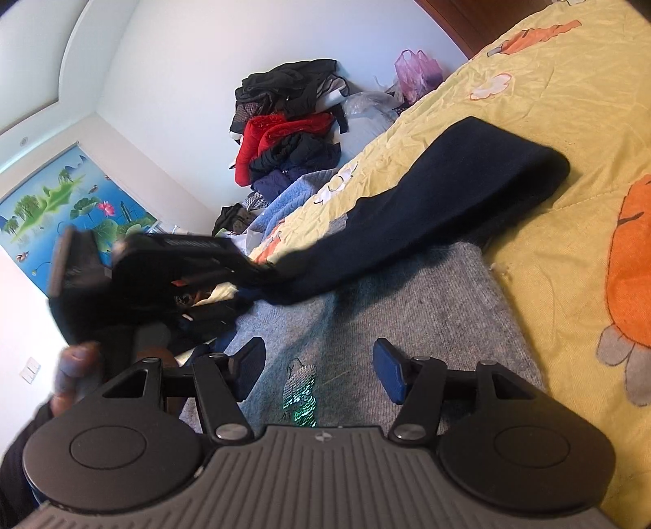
The depth of pixel <298, 114> is 1554 millimeters.
The distance from pixel <453, 99> to pixel <319, 220> is 258 millimeters.
Measured in 3D, the distance from pixel <422, 74> to pixel <501, 253> is 1801 millimeters.
Pixel <319, 220> is at a depth of 419 millimeters.
Relative to the camera, pixel <453, 99> sits at a depth of 334 millimeters.
Measured in 3D, the distance from pixel <298, 114> to pixel <248, 106> is 352 millimeters.
Pixel <248, 106> is at a depth of 1632 millimeters.
The range from the camera to pixel <422, 74> is 1428 millimeters.
